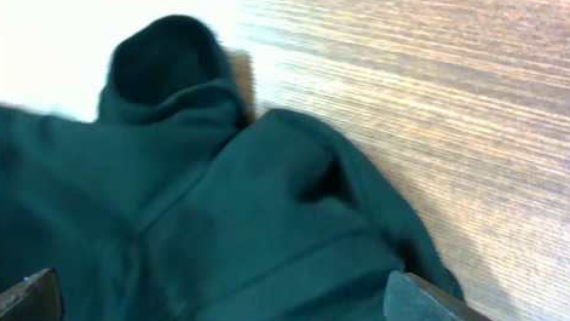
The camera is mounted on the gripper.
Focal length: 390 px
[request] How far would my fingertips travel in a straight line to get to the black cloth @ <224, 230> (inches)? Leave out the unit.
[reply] 4
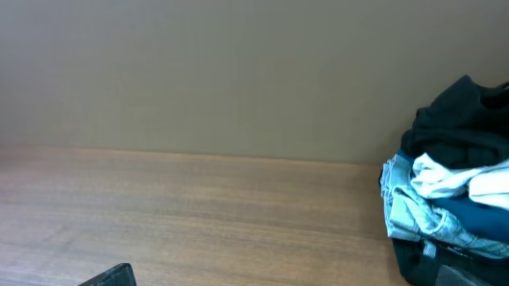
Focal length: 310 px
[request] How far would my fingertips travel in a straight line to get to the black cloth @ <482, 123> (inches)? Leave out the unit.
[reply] 14
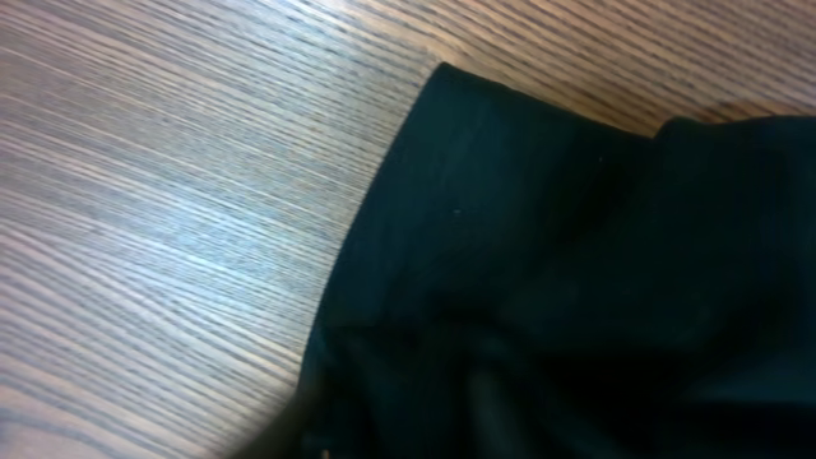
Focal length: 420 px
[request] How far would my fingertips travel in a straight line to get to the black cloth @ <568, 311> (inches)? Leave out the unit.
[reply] 3
